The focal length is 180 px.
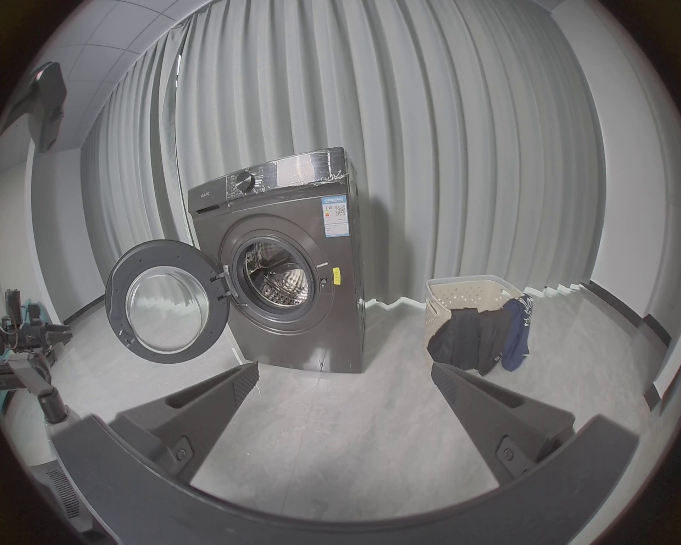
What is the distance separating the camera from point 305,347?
0.701 m

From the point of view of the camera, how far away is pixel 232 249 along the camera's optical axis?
59.5 centimetres

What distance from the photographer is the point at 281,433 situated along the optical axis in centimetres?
51.0

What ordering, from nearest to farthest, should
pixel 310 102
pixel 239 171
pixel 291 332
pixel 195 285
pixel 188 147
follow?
1. pixel 239 171
2. pixel 195 285
3. pixel 291 332
4. pixel 310 102
5. pixel 188 147

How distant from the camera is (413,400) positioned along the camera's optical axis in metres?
0.588

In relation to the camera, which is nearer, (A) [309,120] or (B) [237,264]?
(B) [237,264]

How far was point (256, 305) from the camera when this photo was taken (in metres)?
0.678

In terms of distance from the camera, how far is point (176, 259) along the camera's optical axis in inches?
18.96

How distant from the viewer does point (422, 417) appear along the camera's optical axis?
1.690 feet

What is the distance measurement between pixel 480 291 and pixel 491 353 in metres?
0.329

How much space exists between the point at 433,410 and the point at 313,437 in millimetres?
439

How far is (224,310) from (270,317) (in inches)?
7.13

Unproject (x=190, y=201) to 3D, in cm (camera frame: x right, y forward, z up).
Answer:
(-54.9, 53.3, 26.0)

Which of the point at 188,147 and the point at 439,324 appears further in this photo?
the point at 188,147

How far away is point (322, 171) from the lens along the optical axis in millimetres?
442

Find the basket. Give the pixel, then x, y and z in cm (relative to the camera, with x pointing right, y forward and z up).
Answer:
(471, 293), at (60.8, 74.7, -10.0)

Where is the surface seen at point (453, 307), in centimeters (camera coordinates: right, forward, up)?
(52.7, 77.8, -16.5)

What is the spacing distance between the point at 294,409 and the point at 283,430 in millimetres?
93
